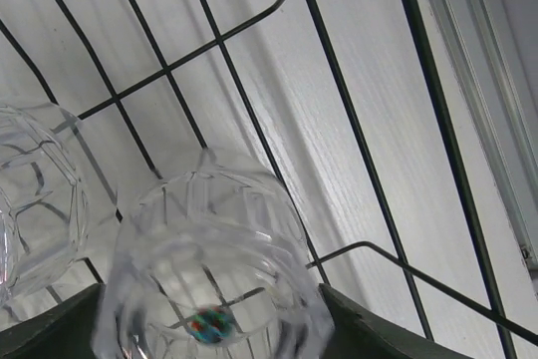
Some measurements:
[request] Checking: how far is the black rack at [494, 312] from my camera right now? Measure in cm.
[reply] 12 centimeters
[request] Camera view: the black rack left or right of the gripper?
[reply] right
